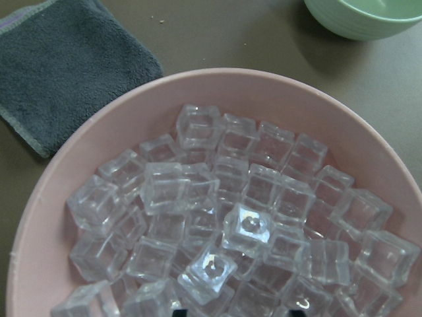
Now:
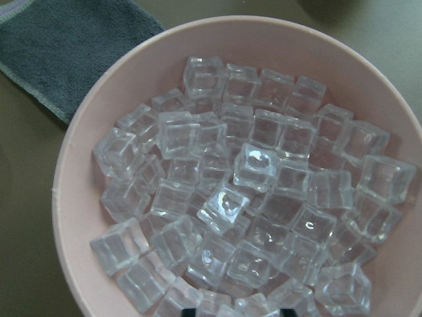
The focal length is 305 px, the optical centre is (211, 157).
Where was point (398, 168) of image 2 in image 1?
[403, 251]
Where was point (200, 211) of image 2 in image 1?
[182, 276]
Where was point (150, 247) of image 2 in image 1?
[121, 314]
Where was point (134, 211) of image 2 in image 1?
[107, 270]
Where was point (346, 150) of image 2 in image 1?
[344, 217]
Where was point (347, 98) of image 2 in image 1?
[348, 163]
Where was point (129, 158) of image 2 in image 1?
[108, 210]
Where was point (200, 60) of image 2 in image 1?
[196, 108]
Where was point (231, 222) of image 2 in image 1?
[216, 291]
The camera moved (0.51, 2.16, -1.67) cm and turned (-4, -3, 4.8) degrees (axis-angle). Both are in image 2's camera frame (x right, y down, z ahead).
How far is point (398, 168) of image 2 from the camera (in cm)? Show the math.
In image 1: (403, 251)
Lens distortion: small
Without the rotation = (403, 251) rotated by (4, 3, -4.8) degrees = (429, 214)
Shift in y = 214 - 168 = 46 px
Pixels from centre = 214 - 157 = 57 px
Depth = (focal length × move down - pixels from centre × move ahead) / shift = (305 × 2.16 - 57 × (-1.67)) / 46 = (658.8 - (-95.19)) / 46 = 753.99 / 46 = 16.4 cm
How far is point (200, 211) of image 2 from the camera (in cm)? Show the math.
In image 1: (182, 276)
Lens distortion: small
Without the rotation = (182, 276) rotated by (4, 3, -4.8) degrees = (207, 253)
Shift in y = 253 - 211 = 42 px
Pixels from centre = 253 - 157 = 96 px
Depth = (focal length × move down - pixels from centre × move ahead) / shift = (305 × 2.16 - 96 × (-1.67)) / 42 = (658.8 - (-160.32)) / 42 = 819.12 / 42 = 19.5 cm
